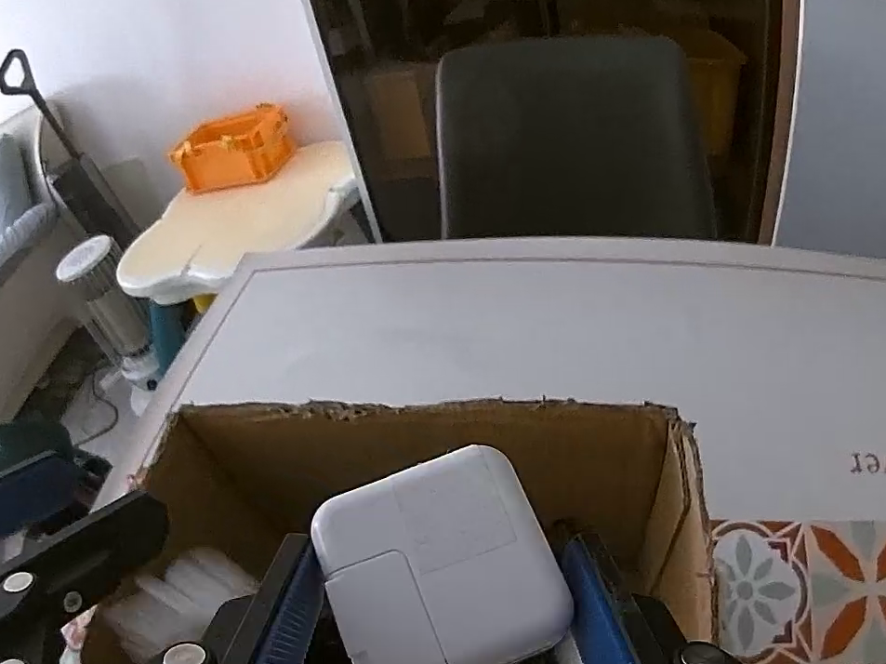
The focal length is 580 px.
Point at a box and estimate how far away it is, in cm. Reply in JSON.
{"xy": [239, 477], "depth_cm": 29.4}
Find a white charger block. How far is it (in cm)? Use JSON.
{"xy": [445, 586], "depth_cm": 10.4}
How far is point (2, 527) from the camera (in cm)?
13.2
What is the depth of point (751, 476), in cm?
34.0
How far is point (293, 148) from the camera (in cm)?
140.3
